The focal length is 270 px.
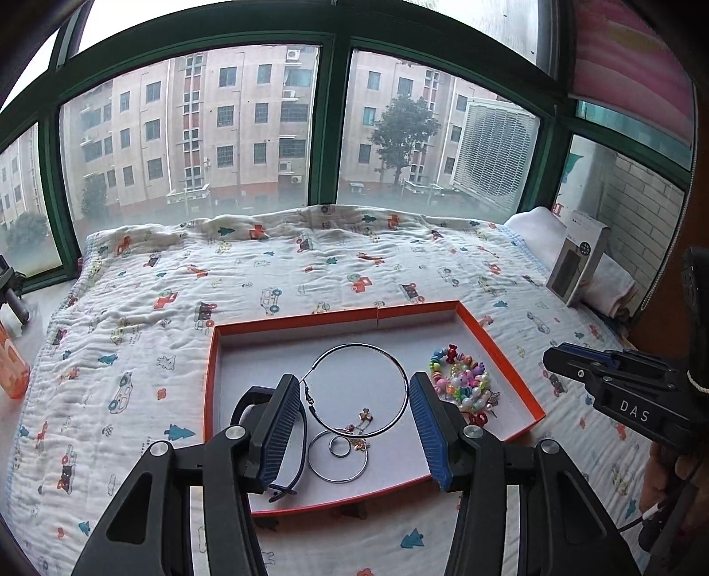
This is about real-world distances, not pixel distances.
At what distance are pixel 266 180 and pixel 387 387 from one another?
0.430 meters

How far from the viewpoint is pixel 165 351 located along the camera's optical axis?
0.837ft

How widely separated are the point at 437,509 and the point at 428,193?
601 mm

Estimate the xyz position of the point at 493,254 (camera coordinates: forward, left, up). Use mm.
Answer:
(529, -300, 115)

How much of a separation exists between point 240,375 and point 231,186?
378mm

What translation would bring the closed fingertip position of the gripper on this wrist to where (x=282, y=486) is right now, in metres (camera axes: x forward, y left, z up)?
(0.027, 0.051, -0.091)

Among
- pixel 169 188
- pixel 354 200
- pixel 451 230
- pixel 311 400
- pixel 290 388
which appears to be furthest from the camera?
pixel 451 230

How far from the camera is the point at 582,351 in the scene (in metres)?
0.156

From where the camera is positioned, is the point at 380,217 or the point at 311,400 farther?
the point at 380,217

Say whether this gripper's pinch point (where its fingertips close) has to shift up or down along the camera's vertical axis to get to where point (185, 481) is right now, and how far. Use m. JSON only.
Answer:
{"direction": "down", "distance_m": 0.020}

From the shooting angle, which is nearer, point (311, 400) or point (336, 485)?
point (336, 485)

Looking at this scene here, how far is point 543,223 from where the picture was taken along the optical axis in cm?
55.5

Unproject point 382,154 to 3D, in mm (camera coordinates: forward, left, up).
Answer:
(491, -55, 313)

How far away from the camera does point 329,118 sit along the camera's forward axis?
38.6 centimetres

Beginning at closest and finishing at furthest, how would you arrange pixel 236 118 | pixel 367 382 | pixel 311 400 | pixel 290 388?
pixel 290 388 → pixel 311 400 → pixel 367 382 → pixel 236 118

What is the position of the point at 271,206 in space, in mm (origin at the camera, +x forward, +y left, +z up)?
(495, 166, 202)

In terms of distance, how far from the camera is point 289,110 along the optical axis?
38.7 centimetres

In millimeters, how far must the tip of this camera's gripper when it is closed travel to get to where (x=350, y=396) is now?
127

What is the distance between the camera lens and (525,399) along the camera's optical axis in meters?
0.232

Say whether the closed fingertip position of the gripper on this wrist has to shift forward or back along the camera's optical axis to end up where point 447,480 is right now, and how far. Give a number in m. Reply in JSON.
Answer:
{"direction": "back", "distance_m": 0.065}

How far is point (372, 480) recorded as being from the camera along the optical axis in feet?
0.609

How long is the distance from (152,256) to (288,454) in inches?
16.51

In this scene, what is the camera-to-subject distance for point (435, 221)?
0.588 m

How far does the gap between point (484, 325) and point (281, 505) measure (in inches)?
12.87

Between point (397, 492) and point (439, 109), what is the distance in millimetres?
650

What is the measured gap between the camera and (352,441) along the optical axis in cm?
21.2

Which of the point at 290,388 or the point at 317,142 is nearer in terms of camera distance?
the point at 290,388
